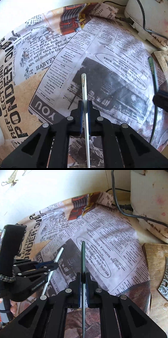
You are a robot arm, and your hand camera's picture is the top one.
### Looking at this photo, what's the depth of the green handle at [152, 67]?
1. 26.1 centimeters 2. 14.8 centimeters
2. 14.8 centimeters

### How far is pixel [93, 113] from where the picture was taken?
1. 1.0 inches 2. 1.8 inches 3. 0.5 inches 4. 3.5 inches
4. 3.5 inches

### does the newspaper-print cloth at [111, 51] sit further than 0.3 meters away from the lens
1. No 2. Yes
1. No

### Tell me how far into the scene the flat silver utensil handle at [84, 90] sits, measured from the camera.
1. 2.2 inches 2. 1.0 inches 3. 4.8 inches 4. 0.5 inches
3. 4.8 inches

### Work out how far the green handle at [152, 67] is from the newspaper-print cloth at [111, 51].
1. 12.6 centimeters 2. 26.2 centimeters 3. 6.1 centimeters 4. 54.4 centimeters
1. 12.6 centimeters

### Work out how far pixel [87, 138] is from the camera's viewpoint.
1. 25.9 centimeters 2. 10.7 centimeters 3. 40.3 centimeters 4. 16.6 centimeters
2. 10.7 centimeters

